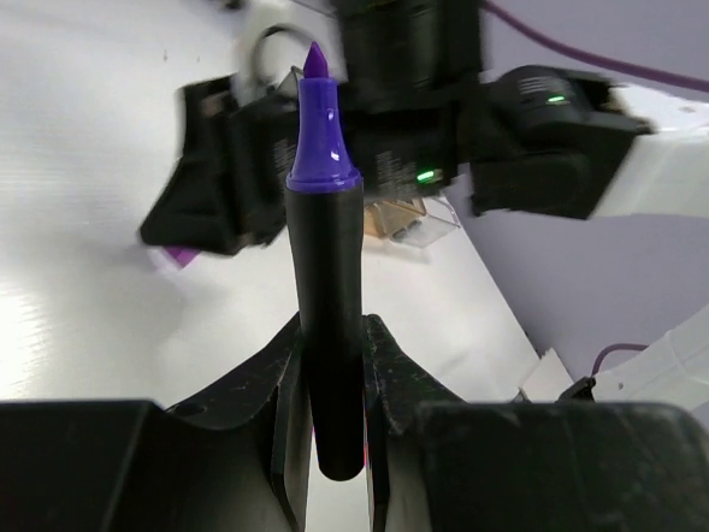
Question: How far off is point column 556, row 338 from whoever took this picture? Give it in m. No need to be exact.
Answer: From the lens, point column 556, row 338 is about 0.80 m away.

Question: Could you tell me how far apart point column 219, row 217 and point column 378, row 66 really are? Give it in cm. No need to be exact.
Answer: A string stretched from point column 219, row 217 to point column 378, row 66 would measure 13 cm.

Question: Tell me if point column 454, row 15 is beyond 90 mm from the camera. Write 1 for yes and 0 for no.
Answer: 1

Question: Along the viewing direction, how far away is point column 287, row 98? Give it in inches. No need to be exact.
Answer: The depth of point column 287, row 98 is 11 in.

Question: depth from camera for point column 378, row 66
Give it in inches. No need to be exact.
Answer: From the viewpoint of this photo, point column 378, row 66 is 8 in away.

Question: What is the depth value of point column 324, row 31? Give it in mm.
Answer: The depth of point column 324, row 31 is 769 mm.

